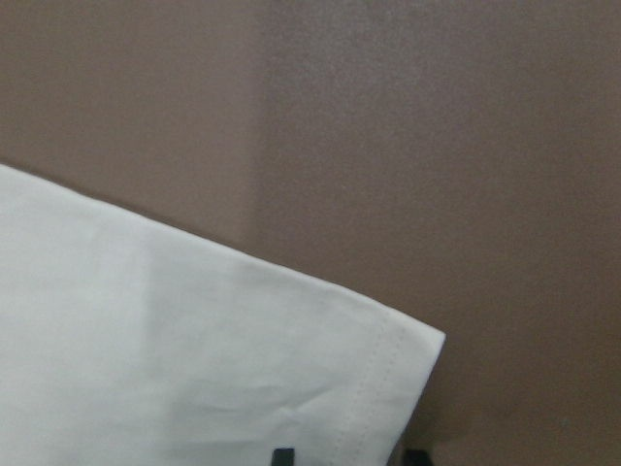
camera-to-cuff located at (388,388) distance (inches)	5.8
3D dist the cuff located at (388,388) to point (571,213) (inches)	3.2
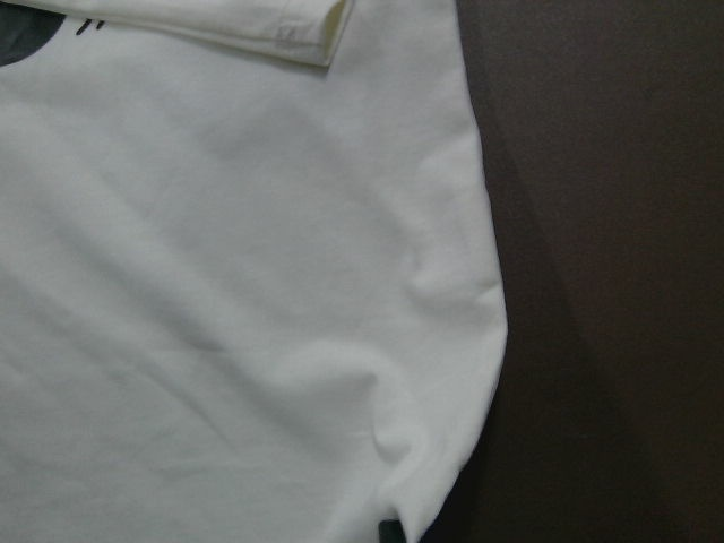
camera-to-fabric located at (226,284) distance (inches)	8.4
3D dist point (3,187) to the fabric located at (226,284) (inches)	4.6
